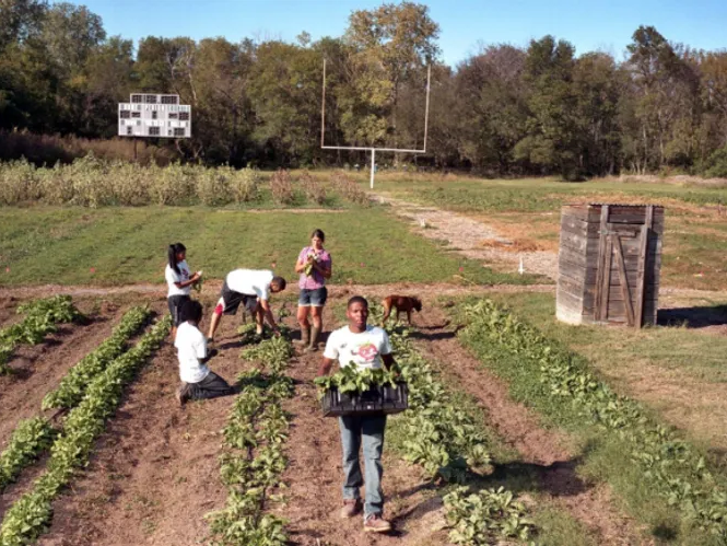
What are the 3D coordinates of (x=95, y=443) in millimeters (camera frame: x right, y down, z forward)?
(-2924, 1862, 8599)

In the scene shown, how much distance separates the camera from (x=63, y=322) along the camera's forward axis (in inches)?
551

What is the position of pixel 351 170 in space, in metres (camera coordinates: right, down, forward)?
(-1.03, -8.76, 67.43)

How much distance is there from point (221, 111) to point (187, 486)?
2648 inches

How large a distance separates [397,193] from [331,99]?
106 feet

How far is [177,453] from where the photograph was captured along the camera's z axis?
8.55 meters

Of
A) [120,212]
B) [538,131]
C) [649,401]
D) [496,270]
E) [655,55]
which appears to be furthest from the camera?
[538,131]

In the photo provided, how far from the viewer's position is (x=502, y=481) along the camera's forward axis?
7528 mm

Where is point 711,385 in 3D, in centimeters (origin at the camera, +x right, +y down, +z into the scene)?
(402, 130, 921)

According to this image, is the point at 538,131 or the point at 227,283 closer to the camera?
the point at 227,283

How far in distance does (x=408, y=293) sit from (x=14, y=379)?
8.17 meters

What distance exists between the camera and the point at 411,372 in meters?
10.6

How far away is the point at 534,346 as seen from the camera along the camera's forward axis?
1201 centimetres

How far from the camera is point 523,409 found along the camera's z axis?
964 centimetres

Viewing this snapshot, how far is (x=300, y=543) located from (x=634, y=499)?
9.78 ft

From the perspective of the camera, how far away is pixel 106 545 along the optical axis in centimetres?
662

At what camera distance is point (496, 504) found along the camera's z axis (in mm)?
6869

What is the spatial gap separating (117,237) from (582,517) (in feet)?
63.6

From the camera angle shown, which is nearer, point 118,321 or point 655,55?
point 118,321

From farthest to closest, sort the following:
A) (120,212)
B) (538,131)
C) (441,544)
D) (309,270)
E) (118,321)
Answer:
(538,131) → (120,212) → (118,321) → (309,270) → (441,544)

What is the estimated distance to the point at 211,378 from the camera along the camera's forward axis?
10.0 m

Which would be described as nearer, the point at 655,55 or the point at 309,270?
the point at 309,270

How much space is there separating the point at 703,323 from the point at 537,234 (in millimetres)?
12826
